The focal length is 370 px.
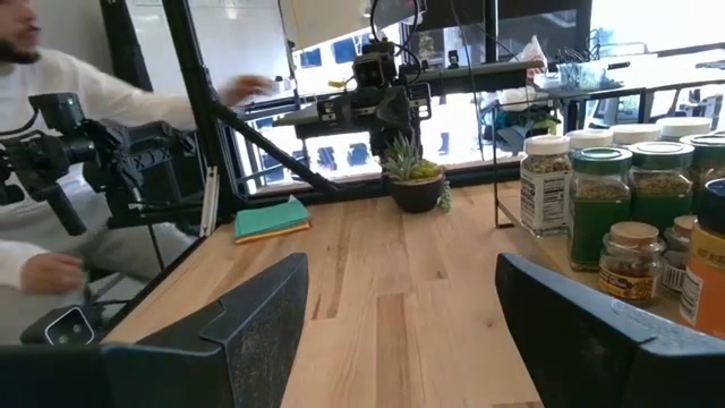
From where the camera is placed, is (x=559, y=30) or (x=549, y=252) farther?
(x=559, y=30)

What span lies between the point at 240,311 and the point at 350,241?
1.670 feet

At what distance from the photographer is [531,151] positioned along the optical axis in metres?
0.389

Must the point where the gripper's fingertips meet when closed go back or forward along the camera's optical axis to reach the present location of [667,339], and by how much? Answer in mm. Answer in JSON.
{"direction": "back", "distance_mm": 51}

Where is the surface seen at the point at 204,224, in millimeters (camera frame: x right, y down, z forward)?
(-314, 38, 697)

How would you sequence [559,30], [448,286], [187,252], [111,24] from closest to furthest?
[448,286]
[187,252]
[111,24]
[559,30]

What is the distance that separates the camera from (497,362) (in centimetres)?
31.0

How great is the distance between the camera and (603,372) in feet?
0.210

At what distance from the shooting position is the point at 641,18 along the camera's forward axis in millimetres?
2441

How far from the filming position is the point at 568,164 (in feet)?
1.268

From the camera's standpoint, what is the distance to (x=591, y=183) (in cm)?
30.7

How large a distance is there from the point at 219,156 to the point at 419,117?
0.413 meters

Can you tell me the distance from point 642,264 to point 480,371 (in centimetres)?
14.9

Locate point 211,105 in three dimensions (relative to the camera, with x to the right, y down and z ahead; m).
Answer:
(-0.302, -0.189, 0.696)

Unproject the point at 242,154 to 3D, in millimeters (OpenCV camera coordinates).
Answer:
(-271, -108, 785)

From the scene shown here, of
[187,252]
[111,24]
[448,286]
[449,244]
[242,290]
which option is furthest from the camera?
[111,24]

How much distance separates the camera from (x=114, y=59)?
2.615 metres

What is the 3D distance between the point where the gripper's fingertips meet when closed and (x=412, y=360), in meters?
0.249

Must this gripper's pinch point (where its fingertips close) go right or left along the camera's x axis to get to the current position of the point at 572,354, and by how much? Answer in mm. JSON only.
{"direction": "right", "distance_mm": 30}

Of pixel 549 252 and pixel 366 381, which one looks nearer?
pixel 366 381

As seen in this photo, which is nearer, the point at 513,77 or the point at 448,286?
the point at 448,286

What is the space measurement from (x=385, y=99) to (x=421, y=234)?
0.213 meters

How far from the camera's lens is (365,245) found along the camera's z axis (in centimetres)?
55.6

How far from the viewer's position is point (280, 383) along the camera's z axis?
0.277 feet

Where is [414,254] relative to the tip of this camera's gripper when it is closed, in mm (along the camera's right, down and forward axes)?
(52, 51, 402)

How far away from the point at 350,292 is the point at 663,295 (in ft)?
0.985

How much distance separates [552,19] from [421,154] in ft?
8.926
